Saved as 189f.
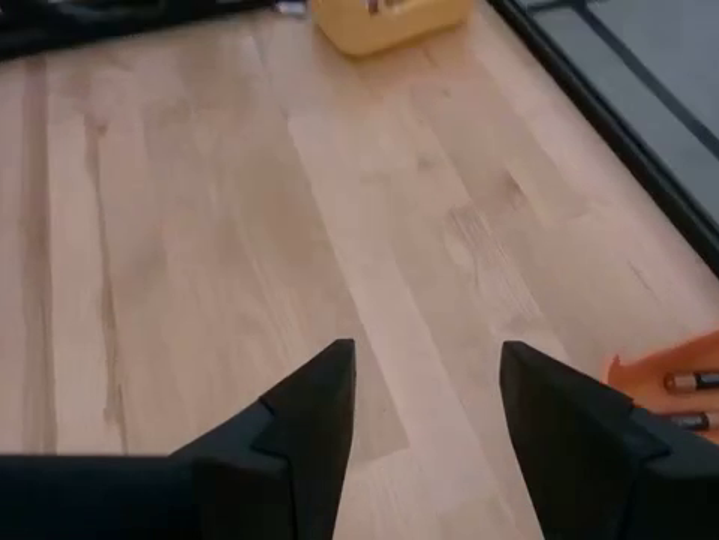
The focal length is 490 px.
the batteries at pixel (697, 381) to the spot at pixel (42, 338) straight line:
50.1 cm
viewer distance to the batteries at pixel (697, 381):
33.5 cm
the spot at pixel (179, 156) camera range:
49.1 cm
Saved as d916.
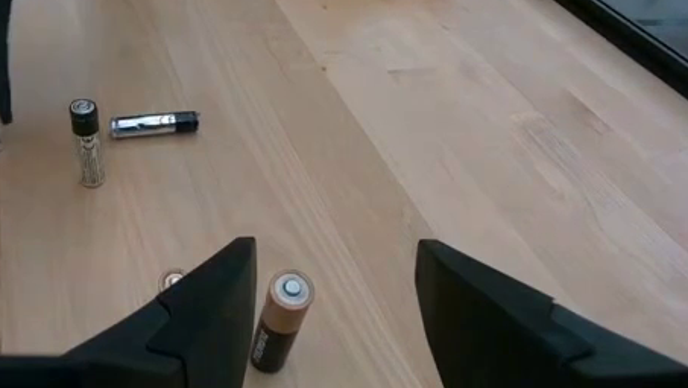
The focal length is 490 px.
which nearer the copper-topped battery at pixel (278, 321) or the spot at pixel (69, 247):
the copper-topped battery at pixel (278, 321)
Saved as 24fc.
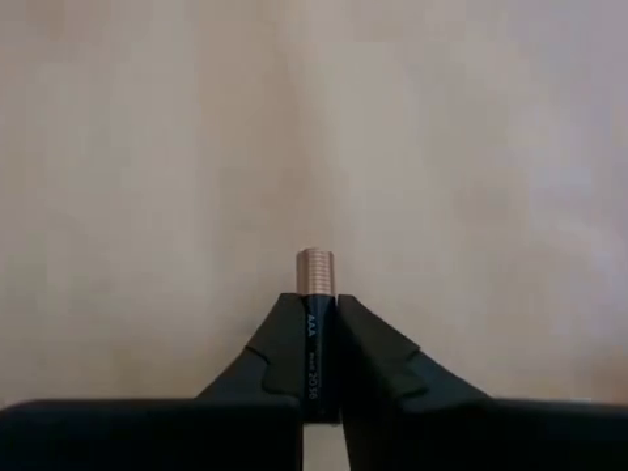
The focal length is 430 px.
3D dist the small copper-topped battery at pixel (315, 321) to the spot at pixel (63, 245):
7.5 cm
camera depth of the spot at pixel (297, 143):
15.2 cm
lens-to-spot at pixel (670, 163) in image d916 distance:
35.0 cm
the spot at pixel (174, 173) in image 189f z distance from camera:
48.0 cm
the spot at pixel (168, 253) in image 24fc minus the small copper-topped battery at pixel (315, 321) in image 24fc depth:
3.1 cm
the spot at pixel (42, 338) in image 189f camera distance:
39.4 cm
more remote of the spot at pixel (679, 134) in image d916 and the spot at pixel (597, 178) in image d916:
the spot at pixel (679, 134) in image d916
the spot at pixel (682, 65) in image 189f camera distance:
188.0 cm
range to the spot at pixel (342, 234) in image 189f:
43.4 cm
